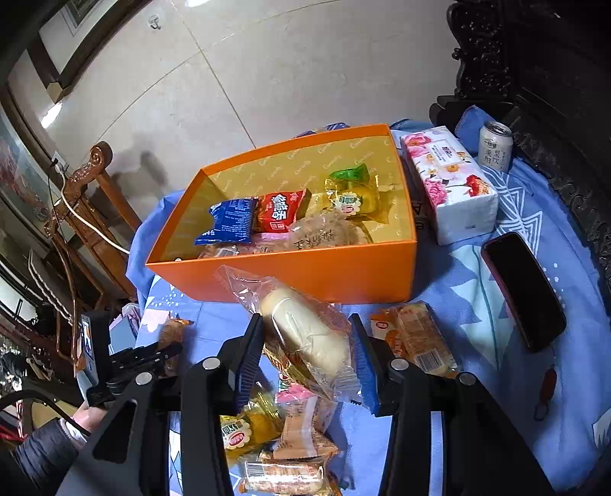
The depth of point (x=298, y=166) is 36 cm.
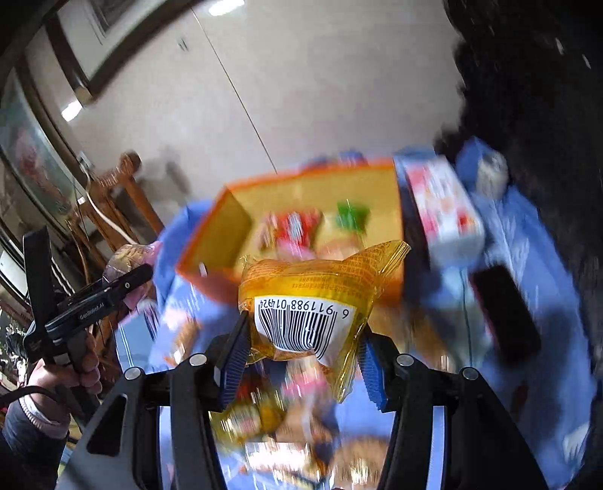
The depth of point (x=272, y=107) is 42 cm.
